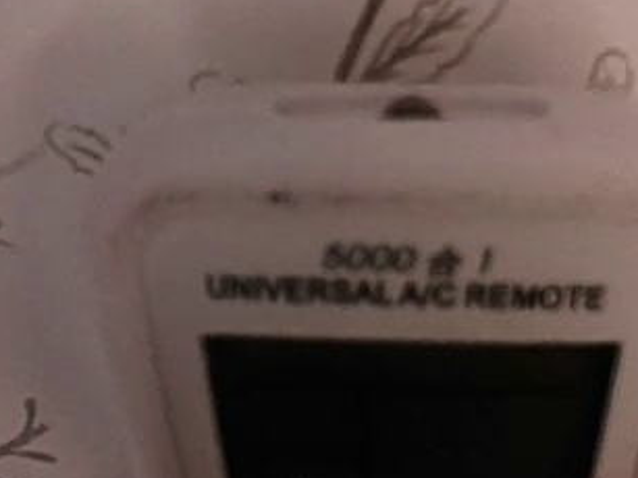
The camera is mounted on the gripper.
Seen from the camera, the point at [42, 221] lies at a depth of 7.4 centimetres.
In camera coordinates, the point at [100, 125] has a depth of 6.8 centimetres.
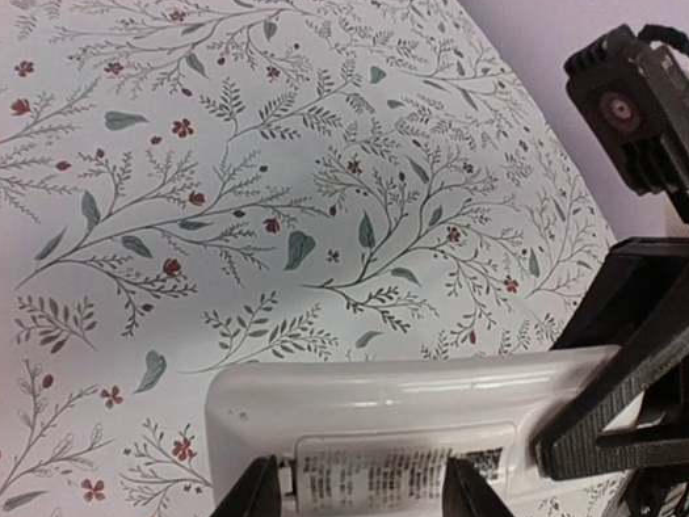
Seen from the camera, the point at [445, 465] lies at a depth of 10.2 centimetres.
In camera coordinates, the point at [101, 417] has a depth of 21.4 centimetres.
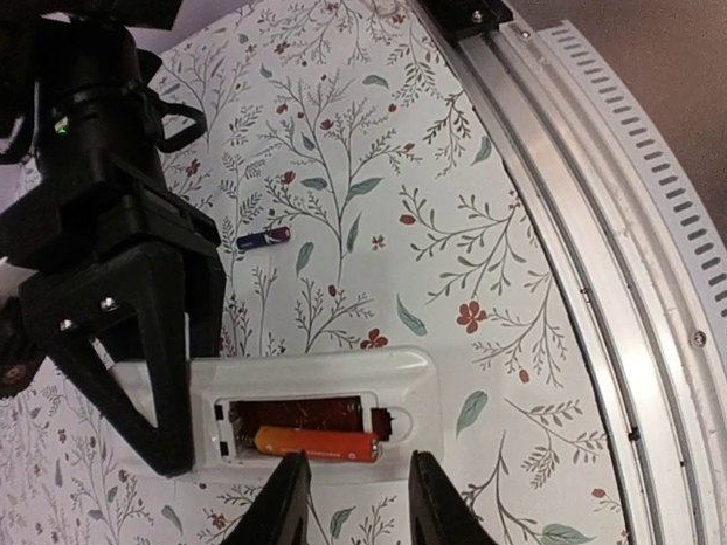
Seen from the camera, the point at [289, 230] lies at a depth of 29.7 centimetres.
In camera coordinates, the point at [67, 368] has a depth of 11.3 centimetres.
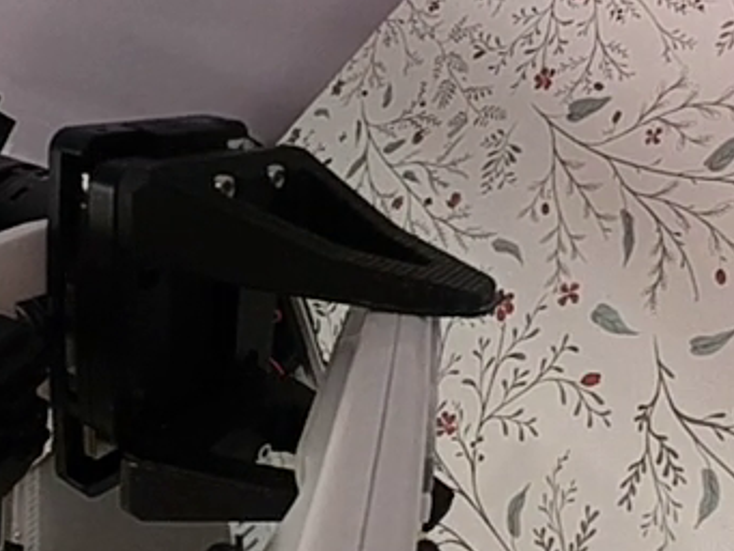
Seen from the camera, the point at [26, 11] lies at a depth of 61.6 centimetres.
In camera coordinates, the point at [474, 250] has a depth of 46.9 centimetres.
